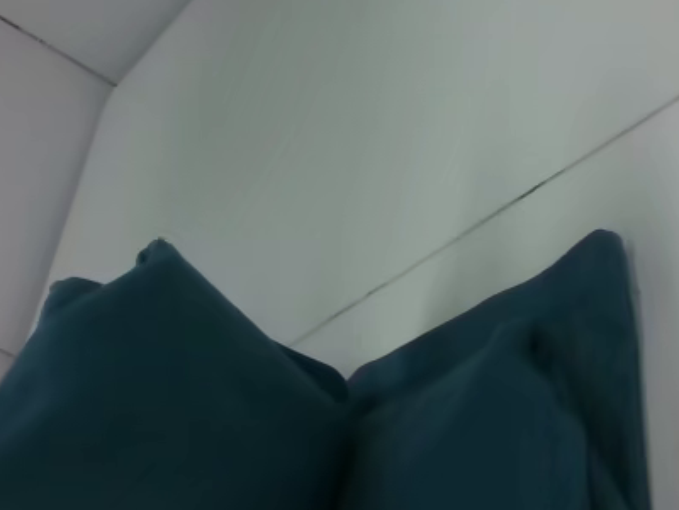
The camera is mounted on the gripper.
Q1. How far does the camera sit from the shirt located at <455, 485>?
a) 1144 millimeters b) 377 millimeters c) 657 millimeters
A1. b

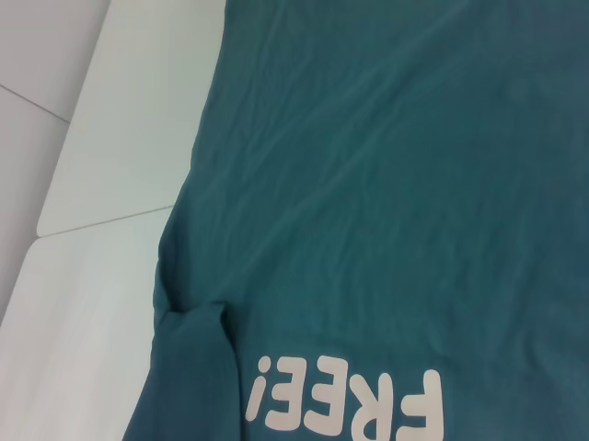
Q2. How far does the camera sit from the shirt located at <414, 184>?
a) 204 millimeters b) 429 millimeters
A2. b

